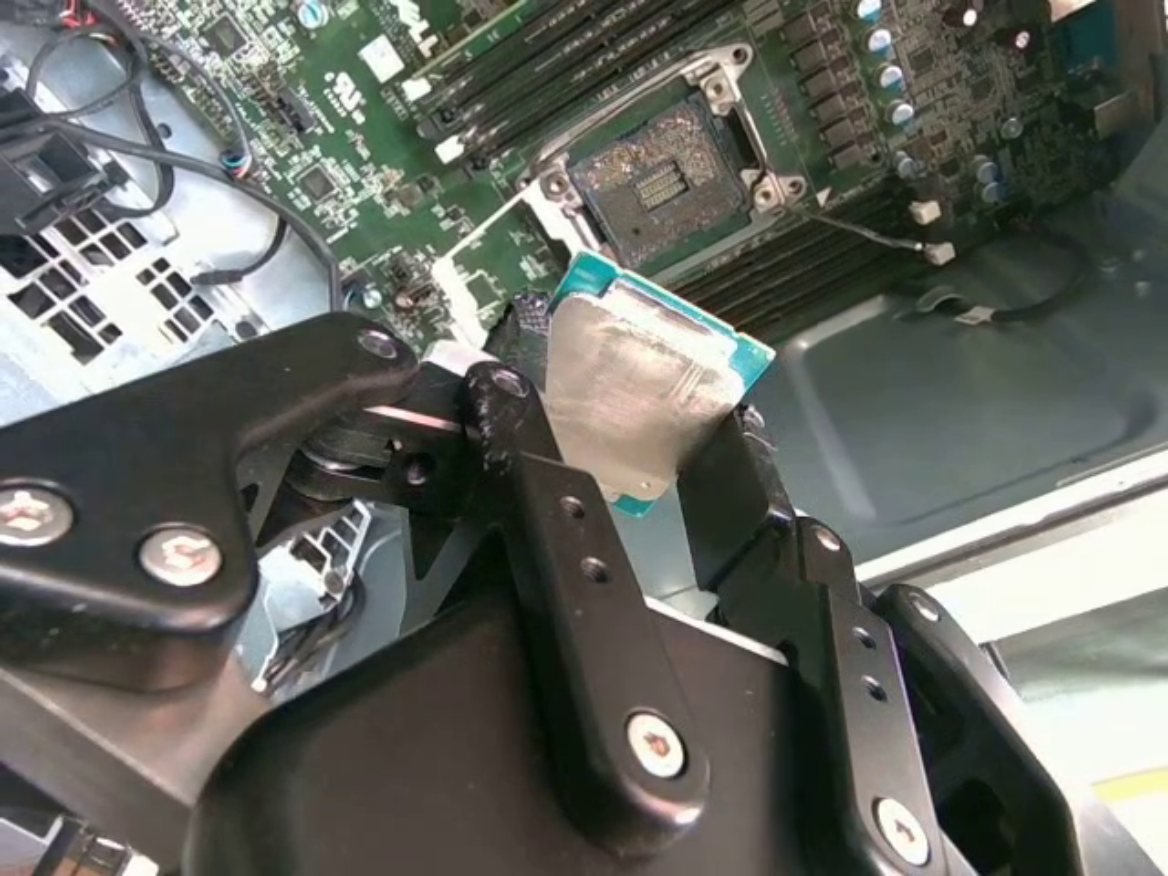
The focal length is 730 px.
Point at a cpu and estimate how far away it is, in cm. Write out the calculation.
Position in the image: (639, 365)
Edge pixels: (547, 344), (706, 434)
Size in pixels = √((706 - 547)² + (434 - 344)²) = 183 px
Real size ≈ 3.8 cm
Distance from the camera = focal length × real size / size in pixels = 730 × 3.8 / 183 = 15.2 cm
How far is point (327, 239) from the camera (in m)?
0.310
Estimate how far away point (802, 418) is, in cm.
29.1
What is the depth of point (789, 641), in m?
0.098
